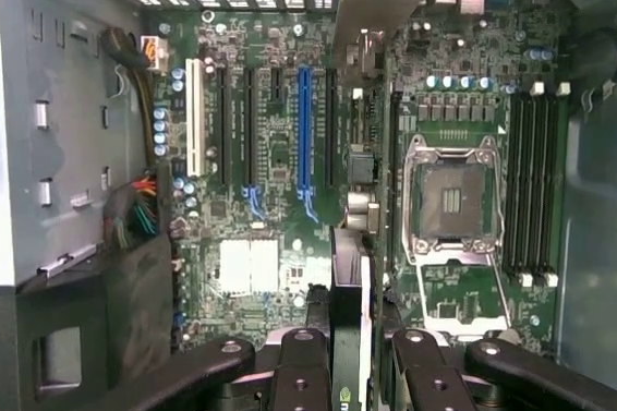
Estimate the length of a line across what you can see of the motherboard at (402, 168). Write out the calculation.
True size ~ 30.6 cm
Edge pixels: (172, 166), (563, 171)
Size in the image = sqrt((563 - 172)**2 + (171 - 166)**2) = 391 px
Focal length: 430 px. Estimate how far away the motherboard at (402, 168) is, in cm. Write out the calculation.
Distance from the camera = focal length * true size / size in the image = 430 * 30.6 / 391 = 33.7 cm
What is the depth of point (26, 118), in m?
0.197
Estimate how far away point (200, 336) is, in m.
0.344
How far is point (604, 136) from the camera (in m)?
0.295
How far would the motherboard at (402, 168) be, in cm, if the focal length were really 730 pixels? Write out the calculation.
Distance from the camera = focal length * true size / size in the image = 730 * 30.6 / 391 = 57.1 cm
